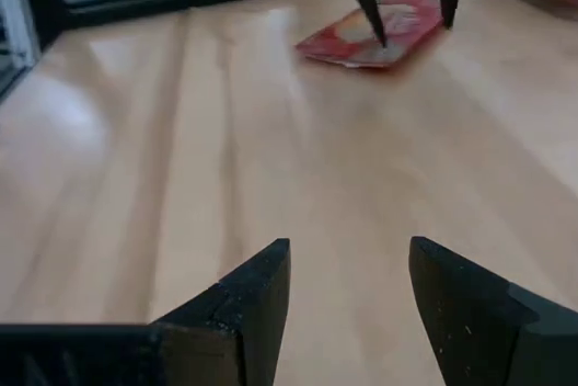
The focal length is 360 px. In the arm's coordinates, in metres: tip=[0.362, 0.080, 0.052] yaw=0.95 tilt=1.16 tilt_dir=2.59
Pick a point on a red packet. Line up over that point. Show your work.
Red packet: pixel (346, 45)
Where the gripper would land: (361, 337)
Offset right in the image ≈ 0.011 m, ignoring height (the point only appears left of the landing spot because of the viewpoint)
Offset up in the image ≈ 0.289 m
Image right, in the arm's axes = (cos(yaw), sin(yaw)) = (cos(0.95), sin(0.95)) = (0.582, 0.813)
Image up, in the arm's axes = (-sin(yaw), cos(yaw)) = (-0.813, 0.582)
Move = offset right × image right + offset up × image up = 0.011 × (0.582, 0.813) + 0.289 × (-0.813, 0.582) = (-0.229, 0.177) m
Target = tip + move = (0.362, 0.080) + (-0.229, 0.177) = (0.133, 0.257) m
Distance to move = √((-0.229)² + 0.177²) = 0.289 m
Already lined up (within 0.02 m)? 0.289 ≥ 0.02, so no
